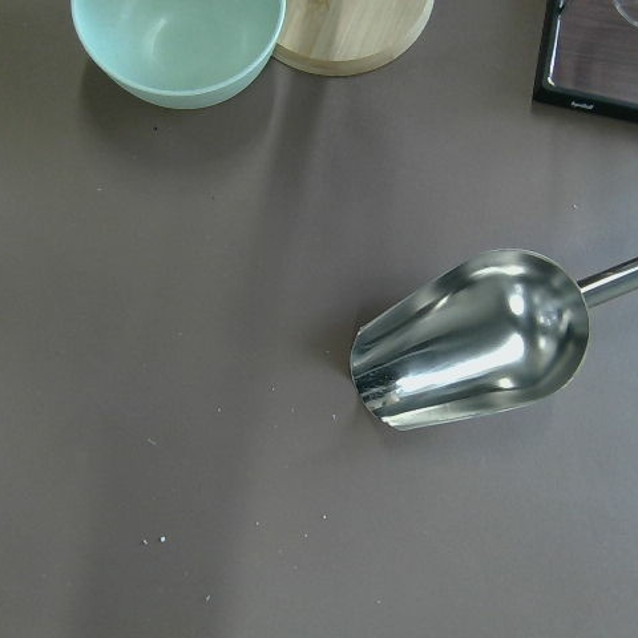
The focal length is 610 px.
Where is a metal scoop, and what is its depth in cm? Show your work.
Pixel: (491, 338)
Edges: (505, 250), (573, 374)
Size in pixels = sqrt((573 - 505)**2 + (374 - 250)**2) = 141 px
Actual size ~ 8.7 cm
Distance = focal length * actual size / size in pixels = 610 * 8.7 / 141 = 37.6 cm
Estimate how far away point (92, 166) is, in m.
0.426
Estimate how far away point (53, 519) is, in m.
0.387
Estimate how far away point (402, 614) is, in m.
0.387
